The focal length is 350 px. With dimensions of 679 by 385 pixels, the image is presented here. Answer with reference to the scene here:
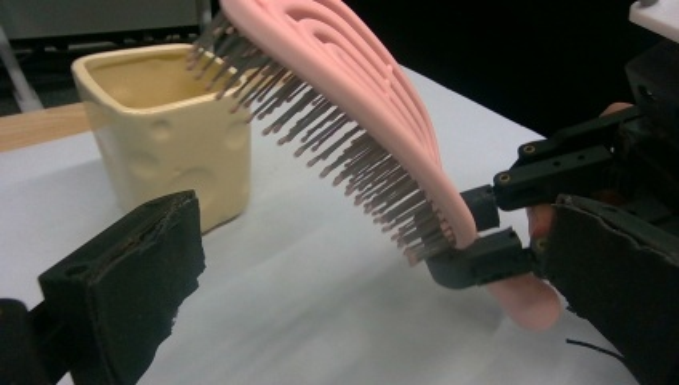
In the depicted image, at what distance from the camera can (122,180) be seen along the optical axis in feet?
0.720

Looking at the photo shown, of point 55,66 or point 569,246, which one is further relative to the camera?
point 55,66

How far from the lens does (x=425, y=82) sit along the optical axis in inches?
21.74

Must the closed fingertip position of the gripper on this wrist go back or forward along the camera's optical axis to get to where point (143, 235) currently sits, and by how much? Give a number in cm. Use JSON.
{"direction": "back", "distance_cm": 4.6}

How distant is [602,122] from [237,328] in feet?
0.741

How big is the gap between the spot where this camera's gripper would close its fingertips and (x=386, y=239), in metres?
0.181

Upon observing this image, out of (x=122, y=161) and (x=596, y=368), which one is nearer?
(x=122, y=161)

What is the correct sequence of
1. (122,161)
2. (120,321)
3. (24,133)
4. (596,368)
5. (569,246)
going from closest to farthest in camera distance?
(120,321) < (569,246) < (122,161) < (596,368) < (24,133)

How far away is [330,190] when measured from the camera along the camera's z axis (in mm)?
325

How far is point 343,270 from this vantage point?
0.259 metres

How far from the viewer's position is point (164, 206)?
0.254 ft

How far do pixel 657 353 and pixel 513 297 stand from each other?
123 mm

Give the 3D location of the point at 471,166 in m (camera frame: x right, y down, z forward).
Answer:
(0.151, -0.031, 0.397)

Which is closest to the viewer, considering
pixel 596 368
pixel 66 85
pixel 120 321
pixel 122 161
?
pixel 120 321

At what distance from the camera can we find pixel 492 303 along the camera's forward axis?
0.849 ft

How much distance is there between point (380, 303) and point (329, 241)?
0.064m

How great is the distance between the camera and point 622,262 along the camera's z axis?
68 millimetres

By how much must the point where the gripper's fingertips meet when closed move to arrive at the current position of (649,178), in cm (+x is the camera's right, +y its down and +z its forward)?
(11.6, -1.3, 2.6)

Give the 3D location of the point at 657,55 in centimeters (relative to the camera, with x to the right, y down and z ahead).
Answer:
(11.9, -5.2, 13.0)

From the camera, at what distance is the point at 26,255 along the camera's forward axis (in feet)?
0.744

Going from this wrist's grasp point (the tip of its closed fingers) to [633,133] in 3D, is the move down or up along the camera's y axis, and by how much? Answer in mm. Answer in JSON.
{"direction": "up", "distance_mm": 33}

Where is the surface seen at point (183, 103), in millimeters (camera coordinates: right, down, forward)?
(-85, -49, 189)

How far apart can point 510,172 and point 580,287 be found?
107 millimetres

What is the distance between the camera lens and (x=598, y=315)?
2.97 inches

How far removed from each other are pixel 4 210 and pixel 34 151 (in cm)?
7.4

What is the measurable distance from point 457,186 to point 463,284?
22.4 centimetres
